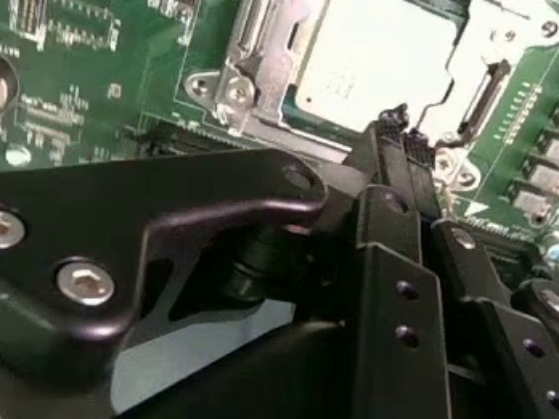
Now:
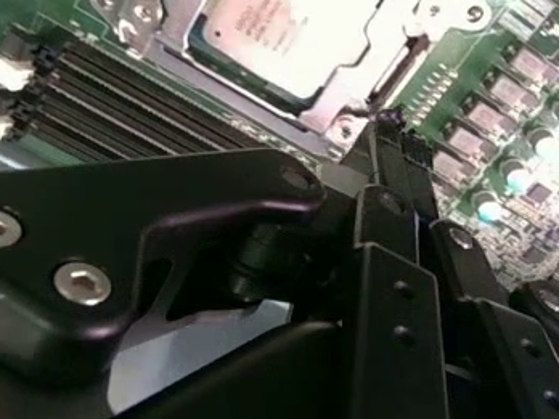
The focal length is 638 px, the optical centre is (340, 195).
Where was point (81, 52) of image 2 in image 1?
[187, 139]
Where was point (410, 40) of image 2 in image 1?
[491, 68]
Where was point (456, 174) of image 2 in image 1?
[558, 182]
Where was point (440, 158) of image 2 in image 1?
[539, 170]
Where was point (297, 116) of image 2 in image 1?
hidden
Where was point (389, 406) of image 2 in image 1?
on the gripper
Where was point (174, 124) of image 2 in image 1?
hidden
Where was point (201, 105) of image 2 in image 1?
hidden
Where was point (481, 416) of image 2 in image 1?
on the gripper
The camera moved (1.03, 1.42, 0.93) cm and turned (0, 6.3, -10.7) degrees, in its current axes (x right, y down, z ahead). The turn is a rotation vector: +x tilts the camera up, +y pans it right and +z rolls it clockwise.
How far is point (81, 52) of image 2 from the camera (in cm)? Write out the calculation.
Same point in image 1: (187, 139)
Lens distortion: small
Corrected for the turn = (187, 139) rotated by (0, -6.3, 10.7) degrees = (125, 102)
Parallax in y = 102 - 52 = 50 px
Pixels from centre = 102 - 195 = -93 px
Depth = (focal length * move down - pixels from centre * move ahead) / parallax = (638 * 1.42 - (-93) * 0.93) / 50 = (905.96 - (-86.49)) / 50 = 992.45 / 50 = 19.8 cm
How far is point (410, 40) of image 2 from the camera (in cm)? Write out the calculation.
Same point in image 1: (491, 68)
Lens distortion: small
Corrected for the turn = (491, 68) rotated by (0, -6.3, 10.7) degrees = (439, 94)
Parallax in y = 94 - 40 = 54 px
Pixels from centre = 94 - 195 = -101 px
Depth = (focal length * move down - pixels from centre * move ahead) / parallax = (638 * 1.42 - (-101) * 0.93) / 54 = (905.96 - (-93.93)) / 54 = 999.89 / 54 = 18.5 cm
